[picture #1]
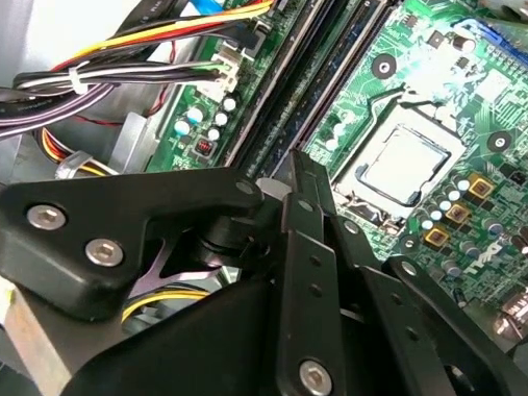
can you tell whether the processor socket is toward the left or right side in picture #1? right
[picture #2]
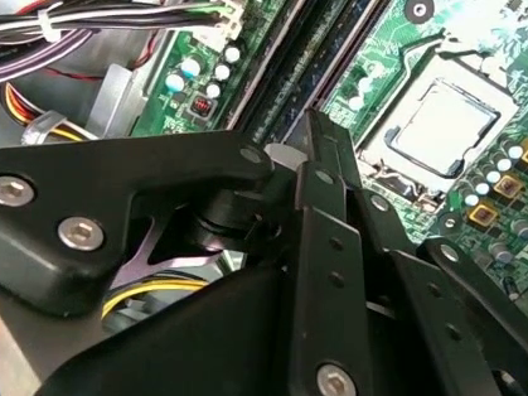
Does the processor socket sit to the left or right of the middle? right
